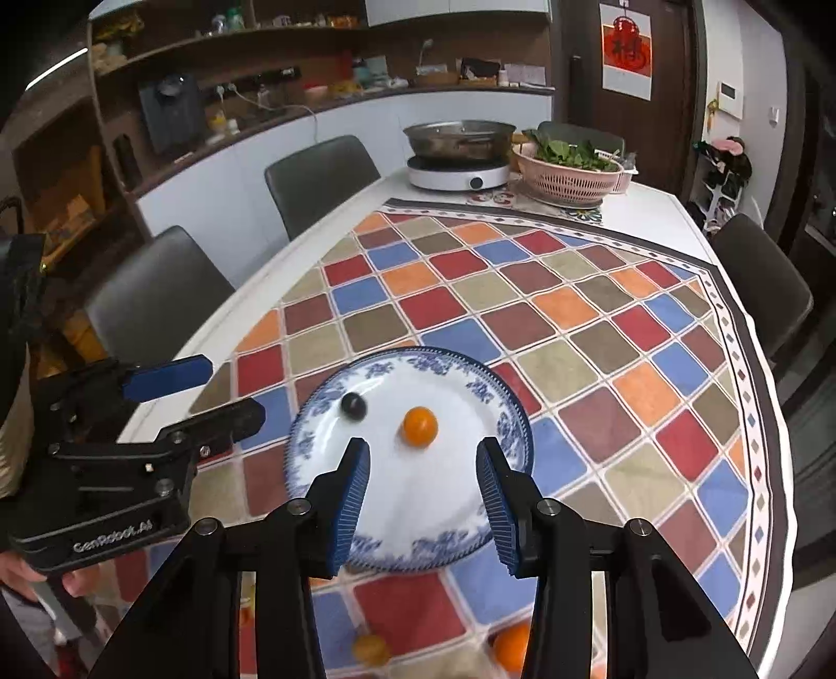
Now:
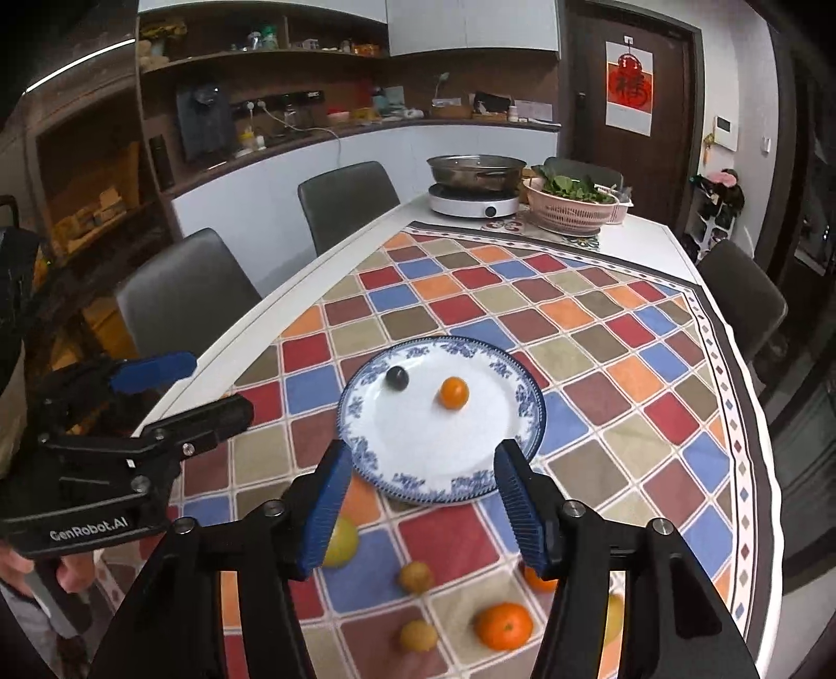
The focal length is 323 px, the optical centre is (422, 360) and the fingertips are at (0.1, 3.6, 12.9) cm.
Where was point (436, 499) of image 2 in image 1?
[393, 566]
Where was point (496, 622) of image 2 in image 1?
out of view
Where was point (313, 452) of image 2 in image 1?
[264, 497]
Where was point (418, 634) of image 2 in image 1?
out of view
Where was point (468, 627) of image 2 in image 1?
out of view
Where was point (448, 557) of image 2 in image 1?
[410, 626]
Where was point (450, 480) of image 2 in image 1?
[410, 543]
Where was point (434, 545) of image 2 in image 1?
[394, 613]
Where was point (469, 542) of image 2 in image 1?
[433, 614]
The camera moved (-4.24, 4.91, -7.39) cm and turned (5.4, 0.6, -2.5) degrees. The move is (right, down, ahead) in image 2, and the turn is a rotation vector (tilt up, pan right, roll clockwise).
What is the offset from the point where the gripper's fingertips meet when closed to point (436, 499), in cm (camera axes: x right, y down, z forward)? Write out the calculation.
In image 1: (393, 566)
Lens distortion: too large to triangulate
Depth ≈ 25.9 cm
Right of the camera ≈ 1.2 cm
Down from the camera ≈ 11.9 cm
Offset = (right, down, depth) - fingertips = (1.2, 11.9, 25.9) - (0.1, 3.6, 12.9) = (1.1, 8.3, 13.0) cm
Between the fingers? no
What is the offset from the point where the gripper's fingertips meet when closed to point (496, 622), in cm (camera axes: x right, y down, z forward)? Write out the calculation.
In image 1: out of view, so can't triangulate
Depth ≈ 16.5 cm
Right of the camera ≈ 5.1 cm
Down from the camera ≈ 18.3 cm
Offset = (right, down, depth) - fingertips = (5.1, 18.3, 16.5) - (0.1, 3.6, 12.9) = (5.0, 14.7, 3.6) cm
Between the fingers? no
